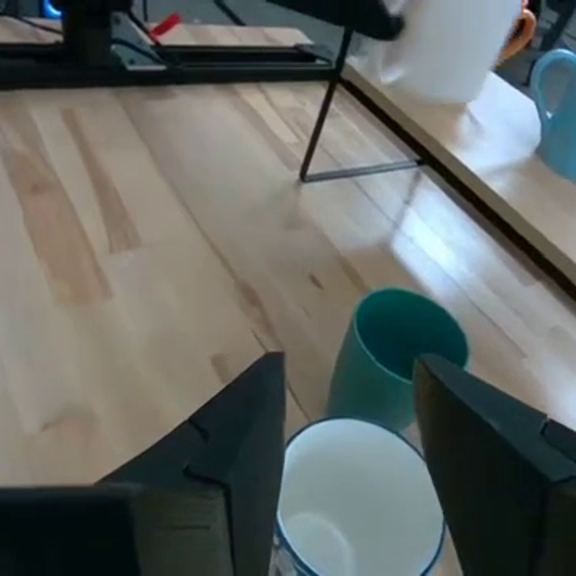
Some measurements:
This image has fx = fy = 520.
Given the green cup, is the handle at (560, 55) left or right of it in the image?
right
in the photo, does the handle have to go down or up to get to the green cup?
down
